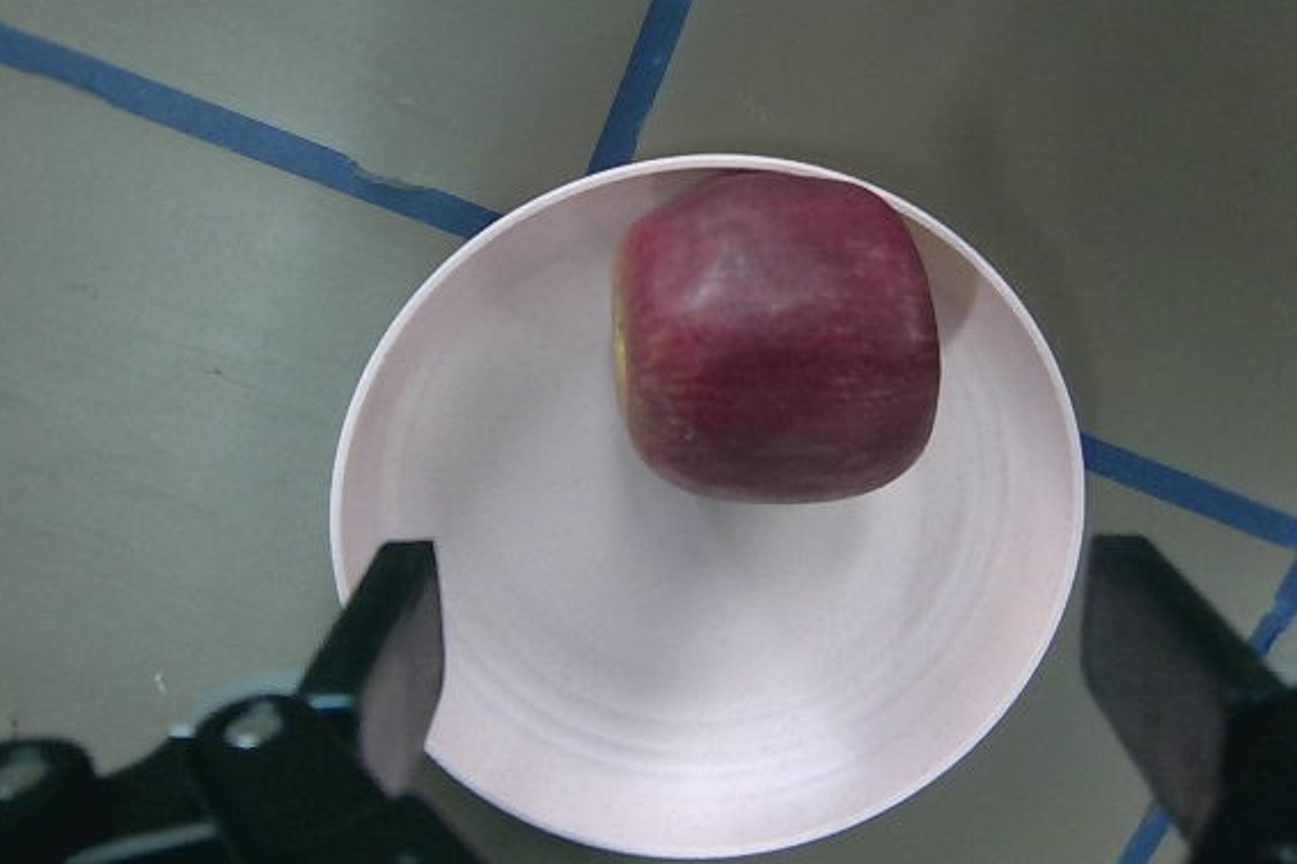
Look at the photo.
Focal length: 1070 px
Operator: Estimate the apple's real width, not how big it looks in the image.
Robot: 6.9 cm
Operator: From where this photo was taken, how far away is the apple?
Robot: 21.5 cm
